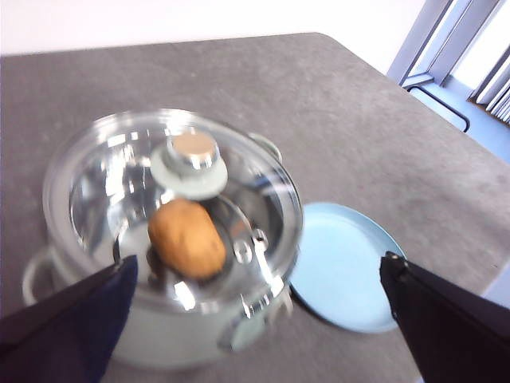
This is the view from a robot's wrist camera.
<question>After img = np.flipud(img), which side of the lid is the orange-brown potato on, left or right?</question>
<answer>Right</answer>
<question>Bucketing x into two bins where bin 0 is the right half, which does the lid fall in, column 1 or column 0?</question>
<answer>Column 1</answer>
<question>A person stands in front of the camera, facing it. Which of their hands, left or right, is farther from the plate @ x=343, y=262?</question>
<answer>Right</answer>
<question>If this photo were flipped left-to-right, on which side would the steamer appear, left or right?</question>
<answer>Right</answer>
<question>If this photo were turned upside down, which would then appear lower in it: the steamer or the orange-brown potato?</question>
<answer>The orange-brown potato</answer>
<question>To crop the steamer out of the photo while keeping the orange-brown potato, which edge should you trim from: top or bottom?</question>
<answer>Bottom</answer>
